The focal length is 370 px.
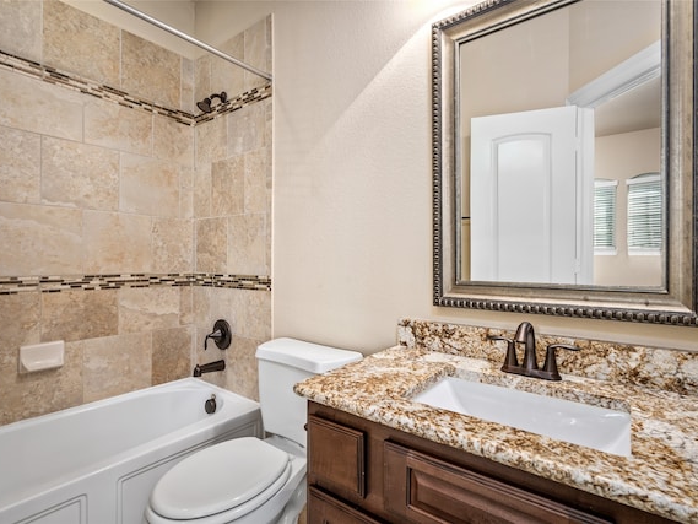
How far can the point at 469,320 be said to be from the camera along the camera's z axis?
1.21m

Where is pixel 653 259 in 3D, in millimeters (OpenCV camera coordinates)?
(754, -6, 902)

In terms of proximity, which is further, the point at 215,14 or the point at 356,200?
the point at 215,14

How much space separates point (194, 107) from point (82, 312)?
1319mm

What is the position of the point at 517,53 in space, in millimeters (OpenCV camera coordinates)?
(520, -645, 1133)

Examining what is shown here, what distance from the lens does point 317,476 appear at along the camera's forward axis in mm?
910

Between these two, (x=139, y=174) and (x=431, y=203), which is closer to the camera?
(x=431, y=203)

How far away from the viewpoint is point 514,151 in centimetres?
114

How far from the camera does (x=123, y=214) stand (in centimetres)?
196

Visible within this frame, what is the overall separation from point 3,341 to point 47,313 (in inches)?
7.1

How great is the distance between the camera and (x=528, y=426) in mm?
922

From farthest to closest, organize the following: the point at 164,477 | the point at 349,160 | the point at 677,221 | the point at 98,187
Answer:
1. the point at 98,187
2. the point at 349,160
3. the point at 164,477
4. the point at 677,221

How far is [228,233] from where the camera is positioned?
2030mm

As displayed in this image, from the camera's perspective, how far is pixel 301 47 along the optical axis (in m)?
1.69

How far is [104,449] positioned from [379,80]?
206cm

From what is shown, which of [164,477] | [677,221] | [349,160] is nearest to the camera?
[677,221]

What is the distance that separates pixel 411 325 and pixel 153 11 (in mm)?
2211

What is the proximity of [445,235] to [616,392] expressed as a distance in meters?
0.63

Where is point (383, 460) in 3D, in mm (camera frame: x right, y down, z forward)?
(74, 426, 791)

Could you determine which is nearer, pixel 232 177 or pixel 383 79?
pixel 383 79

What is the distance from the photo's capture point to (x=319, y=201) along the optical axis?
1.62 m

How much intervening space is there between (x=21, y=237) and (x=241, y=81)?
1258 millimetres

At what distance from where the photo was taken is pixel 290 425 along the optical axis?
146 centimetres
